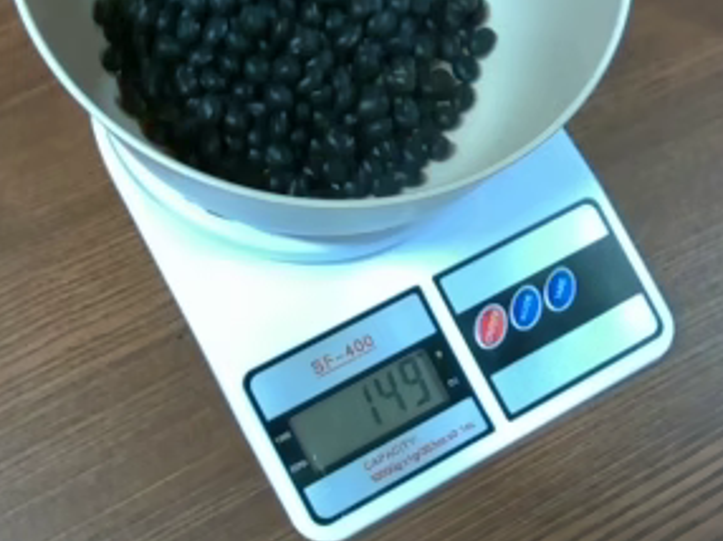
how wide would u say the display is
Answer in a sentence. A gripper closing on the display needs an opening of about 0.8 in.
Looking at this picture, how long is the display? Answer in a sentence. The length of the display is about 2.0 in.
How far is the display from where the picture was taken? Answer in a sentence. The camera sees the display at a depth of 10.8 in.
